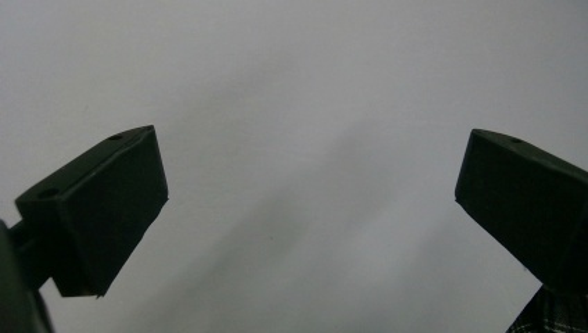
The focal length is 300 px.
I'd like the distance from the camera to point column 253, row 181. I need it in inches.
6 in
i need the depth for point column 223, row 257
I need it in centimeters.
14 cm
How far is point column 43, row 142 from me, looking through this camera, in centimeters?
16 cm
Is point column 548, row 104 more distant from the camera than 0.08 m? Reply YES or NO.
YES
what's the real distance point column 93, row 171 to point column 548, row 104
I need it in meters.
0.23 m
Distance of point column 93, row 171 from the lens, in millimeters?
62 mm
